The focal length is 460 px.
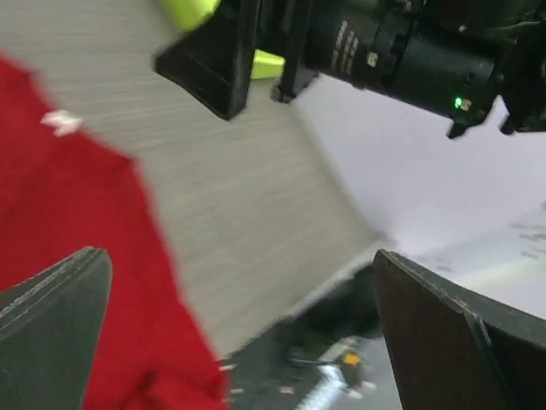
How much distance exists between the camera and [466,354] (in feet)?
0.29

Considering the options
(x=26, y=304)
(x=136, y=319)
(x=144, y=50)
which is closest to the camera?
(x=26, y=304)

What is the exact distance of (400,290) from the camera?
0.417 feet

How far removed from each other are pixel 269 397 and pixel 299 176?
38.4 cm

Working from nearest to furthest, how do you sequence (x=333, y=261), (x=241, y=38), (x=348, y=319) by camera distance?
(x=241, y=38) < (x=348, y=319) < (x=333, y=261)

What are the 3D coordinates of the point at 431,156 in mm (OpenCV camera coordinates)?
(283, -86, 825)

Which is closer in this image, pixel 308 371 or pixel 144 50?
pixel 308 371

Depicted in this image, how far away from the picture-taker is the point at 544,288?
0.77 meters

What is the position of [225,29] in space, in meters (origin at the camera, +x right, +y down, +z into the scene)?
(-0.028, -0.102, 0.264)

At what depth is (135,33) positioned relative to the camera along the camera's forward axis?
0.68 metres

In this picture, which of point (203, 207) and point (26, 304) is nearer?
point (26, 304)

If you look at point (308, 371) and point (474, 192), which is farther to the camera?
point (474, 192)

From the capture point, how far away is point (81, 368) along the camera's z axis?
0.12m

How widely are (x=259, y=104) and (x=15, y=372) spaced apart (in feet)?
2.52

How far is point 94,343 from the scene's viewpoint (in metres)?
0.13

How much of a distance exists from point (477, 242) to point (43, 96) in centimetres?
52.2

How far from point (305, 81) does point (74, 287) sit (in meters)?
0.22

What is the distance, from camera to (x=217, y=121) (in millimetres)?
721

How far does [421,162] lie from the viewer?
2.749 feet

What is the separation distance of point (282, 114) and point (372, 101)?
0.17 meters

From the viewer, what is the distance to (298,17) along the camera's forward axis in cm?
25.5

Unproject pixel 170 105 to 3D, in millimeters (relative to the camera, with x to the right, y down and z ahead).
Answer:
(-151, -146, 665)

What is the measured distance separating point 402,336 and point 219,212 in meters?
0.52
